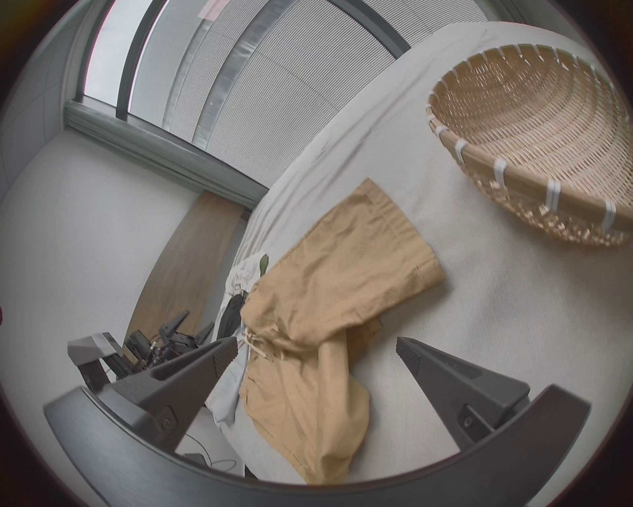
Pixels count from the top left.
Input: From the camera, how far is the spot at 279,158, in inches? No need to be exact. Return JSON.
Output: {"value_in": 46}
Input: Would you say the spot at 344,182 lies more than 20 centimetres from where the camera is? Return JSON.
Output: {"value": true}
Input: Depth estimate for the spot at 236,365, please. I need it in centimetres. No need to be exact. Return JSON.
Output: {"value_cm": 42}
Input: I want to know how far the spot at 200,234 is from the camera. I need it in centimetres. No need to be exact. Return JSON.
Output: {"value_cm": 108}
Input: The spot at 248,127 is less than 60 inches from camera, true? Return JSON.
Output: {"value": true}
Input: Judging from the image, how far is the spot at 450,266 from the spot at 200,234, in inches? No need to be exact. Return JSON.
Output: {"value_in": 53}
